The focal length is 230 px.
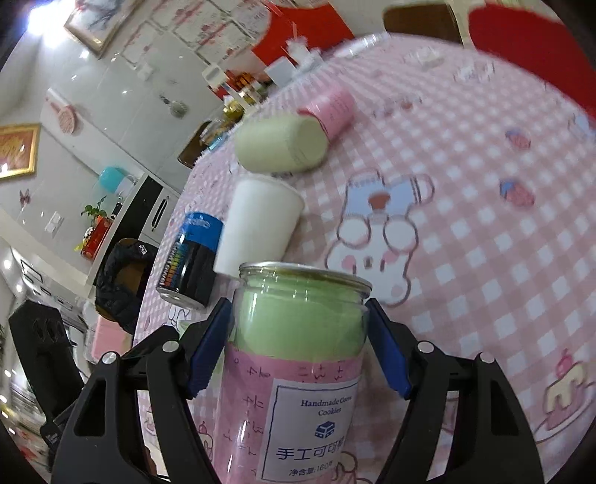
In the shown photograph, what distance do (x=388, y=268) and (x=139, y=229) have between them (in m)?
1.41

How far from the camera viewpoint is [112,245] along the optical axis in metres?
0.95

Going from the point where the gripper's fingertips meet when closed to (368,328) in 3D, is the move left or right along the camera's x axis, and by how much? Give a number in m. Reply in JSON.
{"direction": "right", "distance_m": 0.034}

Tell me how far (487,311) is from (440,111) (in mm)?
213

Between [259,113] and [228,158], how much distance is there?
0.672 feet

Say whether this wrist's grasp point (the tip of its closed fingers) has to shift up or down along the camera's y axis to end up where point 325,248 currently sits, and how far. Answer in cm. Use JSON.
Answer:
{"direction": "up", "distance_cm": 3.2}

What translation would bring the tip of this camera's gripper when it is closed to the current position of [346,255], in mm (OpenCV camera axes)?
(38, -27, 49)

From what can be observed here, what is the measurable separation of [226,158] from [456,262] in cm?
55.6

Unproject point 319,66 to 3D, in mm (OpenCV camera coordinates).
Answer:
(73, -560, 566)

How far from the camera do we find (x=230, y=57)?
0.85m

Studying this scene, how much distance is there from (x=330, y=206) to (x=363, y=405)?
172mm

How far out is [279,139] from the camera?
231 mm

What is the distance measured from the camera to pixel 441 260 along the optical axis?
0.13 meters

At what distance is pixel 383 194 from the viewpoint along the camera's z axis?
7.27 inches

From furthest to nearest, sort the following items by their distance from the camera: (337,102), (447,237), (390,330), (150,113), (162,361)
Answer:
1. (150,113)
2. (337,102)
3. (447,237)
4. (390,330)
5. (162,361)

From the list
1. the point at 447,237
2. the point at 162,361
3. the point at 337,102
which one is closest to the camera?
the point at 162,361

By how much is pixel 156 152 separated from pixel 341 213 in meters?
1.51

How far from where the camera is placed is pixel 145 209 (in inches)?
47.96

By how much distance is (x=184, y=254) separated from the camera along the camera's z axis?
0.786 ft

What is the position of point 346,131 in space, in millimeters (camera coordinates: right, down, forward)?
(66, -146, 270)

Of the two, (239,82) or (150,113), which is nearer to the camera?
(239,82)

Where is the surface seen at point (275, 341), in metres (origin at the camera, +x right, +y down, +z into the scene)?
(-0.008, 0.036, 0.079)

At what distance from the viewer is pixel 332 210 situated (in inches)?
8.40

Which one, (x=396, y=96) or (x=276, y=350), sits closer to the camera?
(x=276, y=350)

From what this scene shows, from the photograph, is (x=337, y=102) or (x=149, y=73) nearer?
(x=337, y=102)

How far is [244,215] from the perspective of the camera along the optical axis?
0.19 metres

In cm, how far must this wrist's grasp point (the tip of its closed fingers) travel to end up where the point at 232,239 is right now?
8.8
